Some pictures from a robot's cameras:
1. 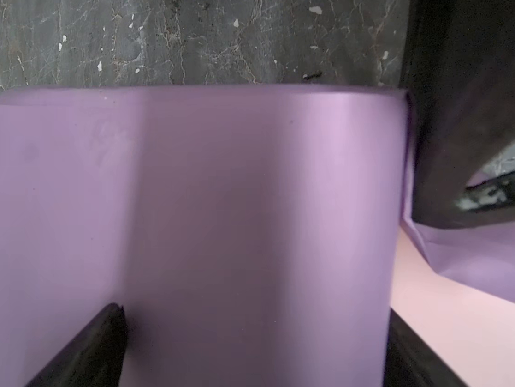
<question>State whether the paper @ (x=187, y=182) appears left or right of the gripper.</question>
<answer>left</answer>
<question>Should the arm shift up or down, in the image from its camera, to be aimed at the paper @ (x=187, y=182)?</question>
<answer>up</answer>
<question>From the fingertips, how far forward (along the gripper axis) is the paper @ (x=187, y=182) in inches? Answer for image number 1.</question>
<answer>0.4 in</answer>
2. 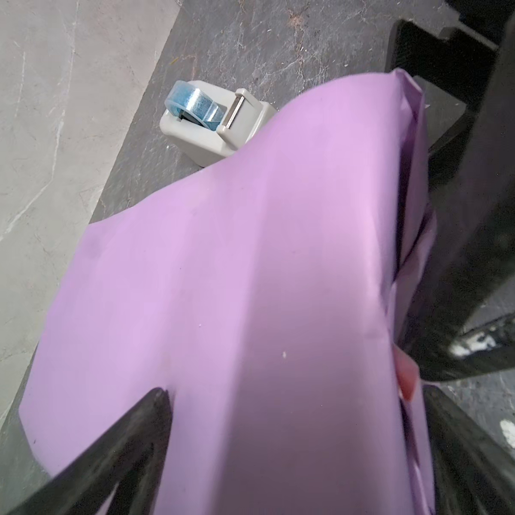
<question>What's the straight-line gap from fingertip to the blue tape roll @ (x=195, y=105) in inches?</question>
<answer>8.8 in</answer>
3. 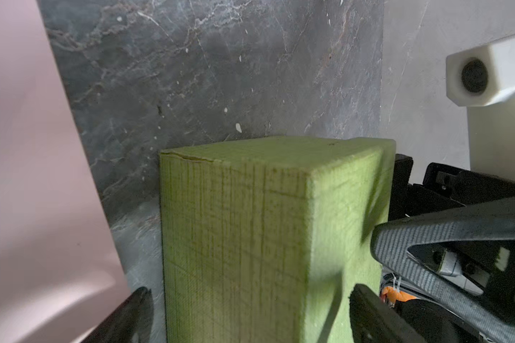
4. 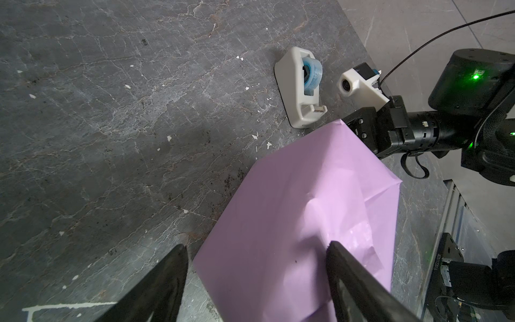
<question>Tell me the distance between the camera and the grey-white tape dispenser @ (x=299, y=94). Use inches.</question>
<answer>11.2 in</answer>
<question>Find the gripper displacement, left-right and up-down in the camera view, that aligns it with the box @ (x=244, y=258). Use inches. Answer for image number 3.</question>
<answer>left: 0.1 in, then up: 0.9 in</answer>
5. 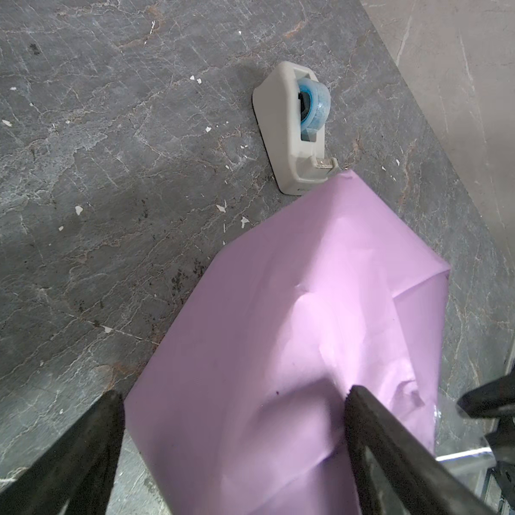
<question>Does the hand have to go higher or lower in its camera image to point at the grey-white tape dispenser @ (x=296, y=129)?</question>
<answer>up</answer>
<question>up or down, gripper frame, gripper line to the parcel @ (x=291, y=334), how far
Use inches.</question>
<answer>up: 1.0 in</answer>
